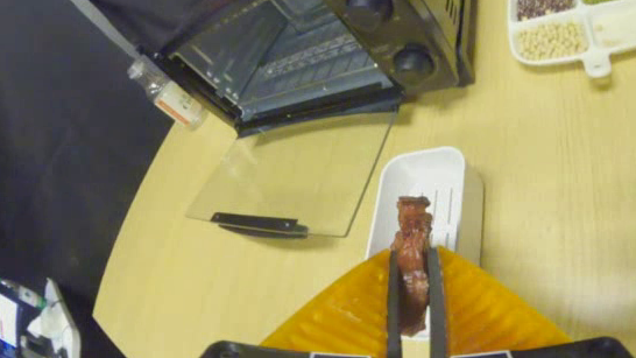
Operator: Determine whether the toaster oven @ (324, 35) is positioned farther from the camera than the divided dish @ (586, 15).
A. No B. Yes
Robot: B
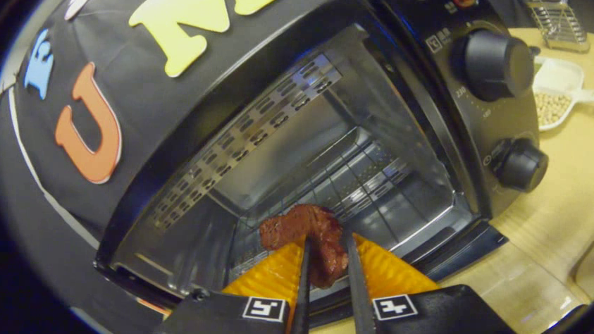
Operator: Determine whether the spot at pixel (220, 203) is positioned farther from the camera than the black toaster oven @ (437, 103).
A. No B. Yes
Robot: B
